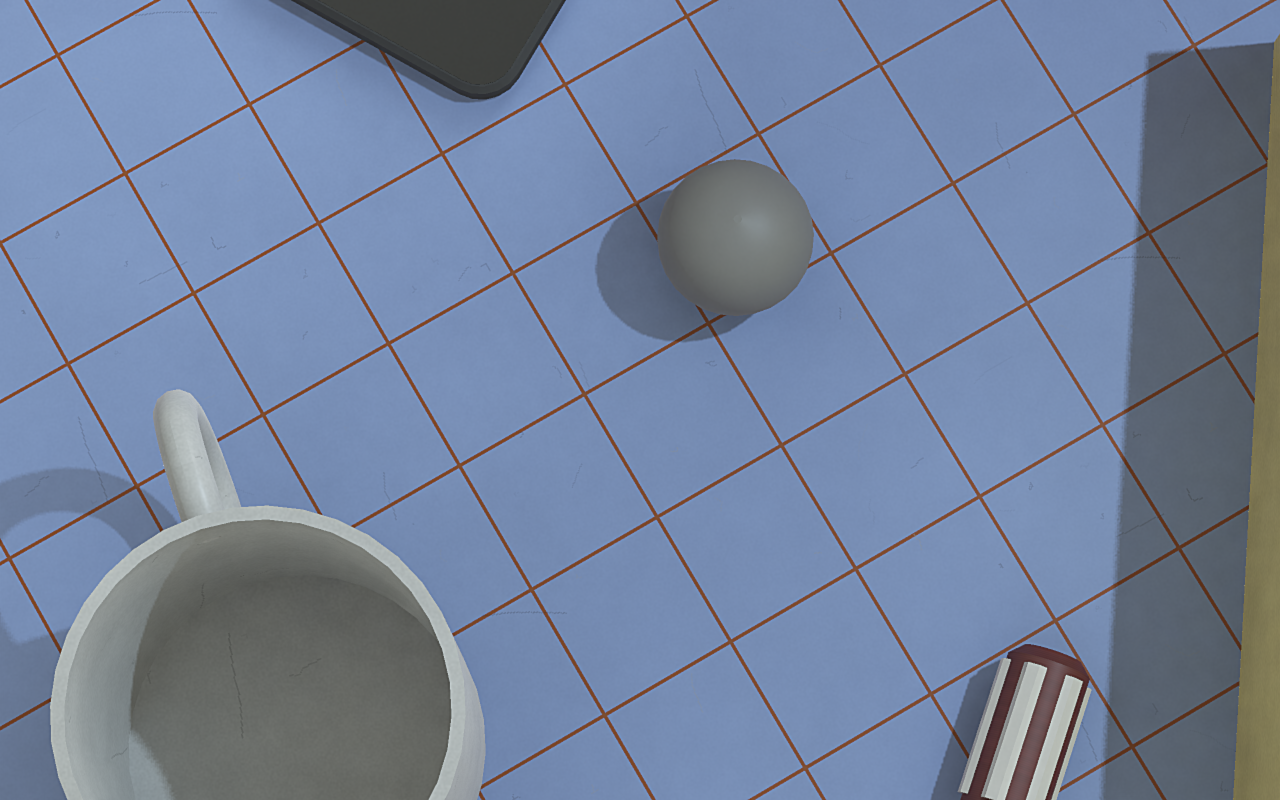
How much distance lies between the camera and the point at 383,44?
32.23 inches

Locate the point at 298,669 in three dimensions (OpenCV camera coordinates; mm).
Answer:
(-82, 65, 793)

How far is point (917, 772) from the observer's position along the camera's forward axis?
79.3 cm

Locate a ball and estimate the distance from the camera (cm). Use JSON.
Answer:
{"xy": [735, 237], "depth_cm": 77.8}

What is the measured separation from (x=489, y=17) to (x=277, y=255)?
3.11 inches

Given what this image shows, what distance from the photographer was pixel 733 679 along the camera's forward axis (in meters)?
0.797

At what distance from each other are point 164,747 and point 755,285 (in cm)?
17.9

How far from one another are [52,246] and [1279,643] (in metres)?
0.312

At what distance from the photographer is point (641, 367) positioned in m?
0.811

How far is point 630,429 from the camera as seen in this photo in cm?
80.8

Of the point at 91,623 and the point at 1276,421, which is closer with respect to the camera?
the point at 91,623

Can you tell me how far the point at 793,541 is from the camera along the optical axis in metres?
0.803

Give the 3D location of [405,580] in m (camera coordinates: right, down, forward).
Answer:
(-0.050, 0.039, 0.706)

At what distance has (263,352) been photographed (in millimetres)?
811

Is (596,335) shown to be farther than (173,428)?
Yes

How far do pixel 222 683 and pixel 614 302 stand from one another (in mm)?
133

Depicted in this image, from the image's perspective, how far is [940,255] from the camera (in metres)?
0.816
